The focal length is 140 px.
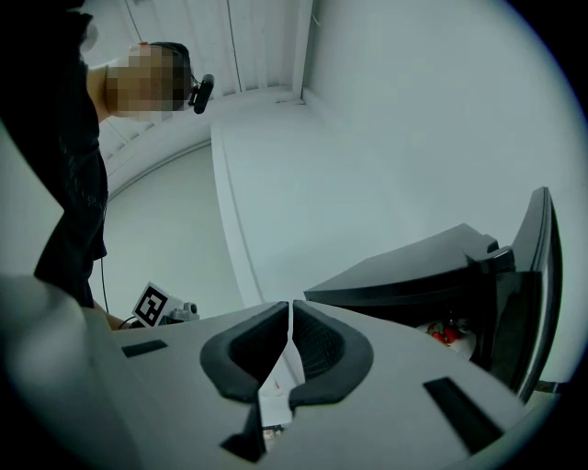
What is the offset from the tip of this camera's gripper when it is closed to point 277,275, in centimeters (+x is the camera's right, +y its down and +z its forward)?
(-7.9, 17.1, 62.3)

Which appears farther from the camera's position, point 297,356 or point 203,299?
point 203,299

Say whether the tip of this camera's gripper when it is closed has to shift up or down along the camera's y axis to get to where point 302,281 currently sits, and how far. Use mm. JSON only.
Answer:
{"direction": "down", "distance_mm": 201}

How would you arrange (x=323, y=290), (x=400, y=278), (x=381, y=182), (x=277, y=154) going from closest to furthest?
(x=400, y=278)
(x=323, y=290)
(x=381, y=182)
(x=277, y=154)

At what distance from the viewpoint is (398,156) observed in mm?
621

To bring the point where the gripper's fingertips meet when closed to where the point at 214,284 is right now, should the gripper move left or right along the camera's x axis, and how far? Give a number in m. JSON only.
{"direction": "left", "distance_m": 0.537}

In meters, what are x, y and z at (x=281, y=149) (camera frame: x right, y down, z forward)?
(-0.093, -0.656, 0.968)

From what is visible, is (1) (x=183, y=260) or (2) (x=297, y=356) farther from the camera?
(1) (x=183, y=260)

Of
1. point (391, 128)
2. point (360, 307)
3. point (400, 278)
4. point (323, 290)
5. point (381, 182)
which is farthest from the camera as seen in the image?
point (381, 182)

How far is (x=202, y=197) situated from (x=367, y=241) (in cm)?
125.9

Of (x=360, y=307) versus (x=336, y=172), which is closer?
(x=360, y=307)

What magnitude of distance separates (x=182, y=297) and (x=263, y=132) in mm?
1472

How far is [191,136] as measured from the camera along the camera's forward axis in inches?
41.60

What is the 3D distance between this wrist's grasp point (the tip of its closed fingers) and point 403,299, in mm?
171

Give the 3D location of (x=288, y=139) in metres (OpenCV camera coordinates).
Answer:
(-0.047, -0.767, 1.000)

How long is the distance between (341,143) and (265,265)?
1.118 metres

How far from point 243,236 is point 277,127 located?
1011mm

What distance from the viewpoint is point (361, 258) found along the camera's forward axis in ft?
2.504

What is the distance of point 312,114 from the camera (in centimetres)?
112.5

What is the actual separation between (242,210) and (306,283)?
572 millimetres

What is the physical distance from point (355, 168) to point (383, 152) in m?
0.254

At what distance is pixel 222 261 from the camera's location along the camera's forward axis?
0.887 meters

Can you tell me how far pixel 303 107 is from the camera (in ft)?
3.798

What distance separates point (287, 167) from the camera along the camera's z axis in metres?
0.918

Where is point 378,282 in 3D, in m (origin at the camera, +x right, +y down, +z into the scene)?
(0.136, 0.077, 0.196)

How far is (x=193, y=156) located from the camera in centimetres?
110.9

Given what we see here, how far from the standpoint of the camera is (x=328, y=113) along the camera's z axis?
985 millimetres
